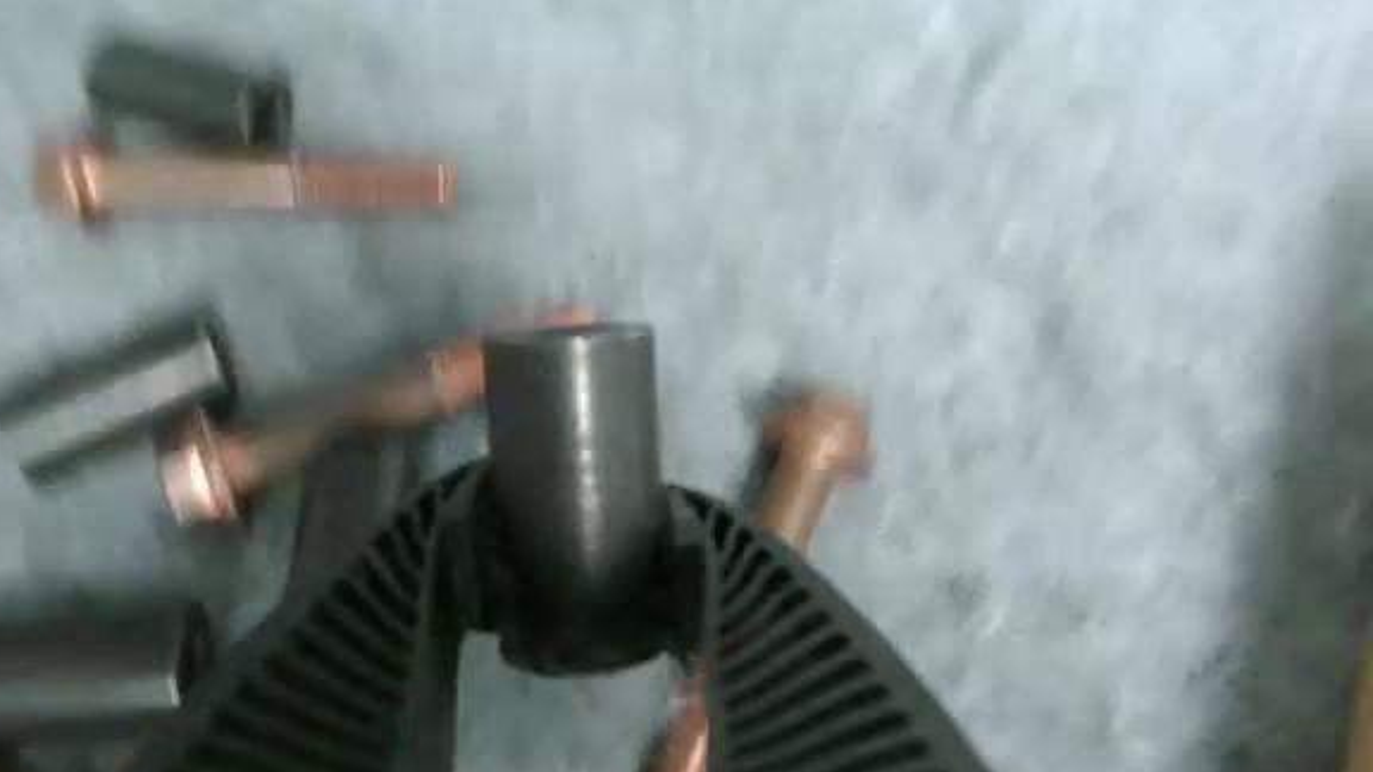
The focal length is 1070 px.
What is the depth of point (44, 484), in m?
0.169
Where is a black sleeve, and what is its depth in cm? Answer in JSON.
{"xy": [568, 427], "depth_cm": 11.7}
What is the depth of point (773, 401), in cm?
18.8
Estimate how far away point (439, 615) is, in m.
0.103
